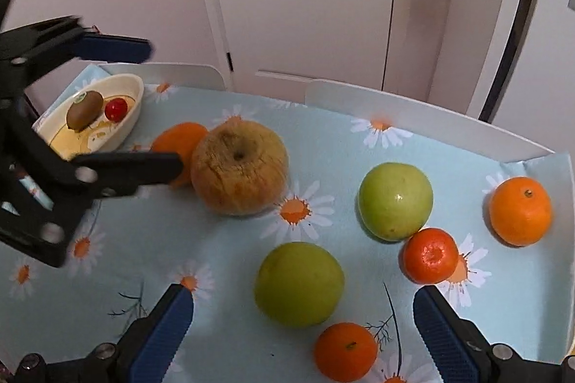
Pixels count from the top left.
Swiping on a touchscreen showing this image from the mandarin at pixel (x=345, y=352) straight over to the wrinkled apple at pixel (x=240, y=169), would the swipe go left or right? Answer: left
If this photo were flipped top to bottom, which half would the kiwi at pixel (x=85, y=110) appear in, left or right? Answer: left
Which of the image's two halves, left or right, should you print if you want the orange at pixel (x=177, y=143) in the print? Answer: left
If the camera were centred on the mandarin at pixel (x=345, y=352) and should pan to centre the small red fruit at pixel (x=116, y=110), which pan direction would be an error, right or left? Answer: right
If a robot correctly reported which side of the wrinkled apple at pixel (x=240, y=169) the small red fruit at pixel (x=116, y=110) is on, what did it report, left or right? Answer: left
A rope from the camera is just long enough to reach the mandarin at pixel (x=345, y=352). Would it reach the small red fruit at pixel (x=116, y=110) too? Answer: no
